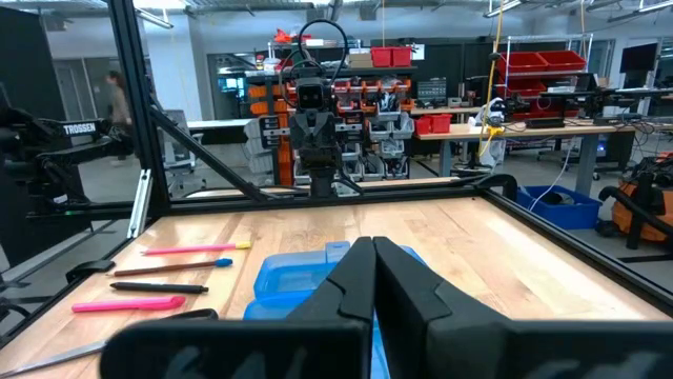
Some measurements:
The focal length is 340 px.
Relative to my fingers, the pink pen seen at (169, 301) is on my left.
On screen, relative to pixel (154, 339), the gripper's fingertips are higher.
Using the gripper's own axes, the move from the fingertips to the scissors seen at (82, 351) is 10.8in left, 8.8in down and 6.8in forward.
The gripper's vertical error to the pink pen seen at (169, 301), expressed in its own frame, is 8.8in down.
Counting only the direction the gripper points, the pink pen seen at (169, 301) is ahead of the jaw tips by 9.9in.
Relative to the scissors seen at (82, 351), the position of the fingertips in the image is higher.
